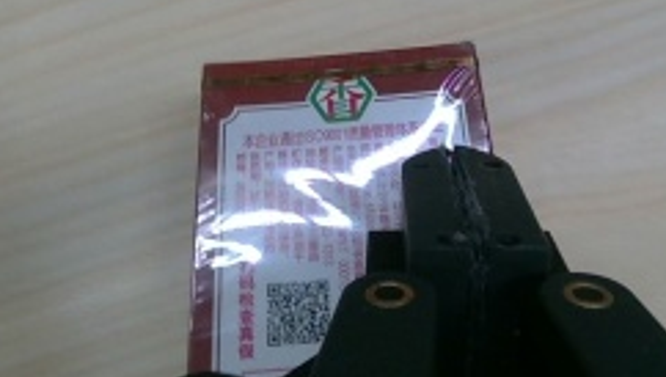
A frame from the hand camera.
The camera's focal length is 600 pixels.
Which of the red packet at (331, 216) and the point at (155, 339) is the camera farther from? The point at (155, 339)
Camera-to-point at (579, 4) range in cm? 15 cm
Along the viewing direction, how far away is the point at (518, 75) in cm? 15 cm
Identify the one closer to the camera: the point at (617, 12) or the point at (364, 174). The point at (364, 174)
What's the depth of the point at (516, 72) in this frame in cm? 15 cm
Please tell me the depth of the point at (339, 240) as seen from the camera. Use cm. 10 cm
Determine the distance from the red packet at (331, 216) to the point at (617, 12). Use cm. 10 cm
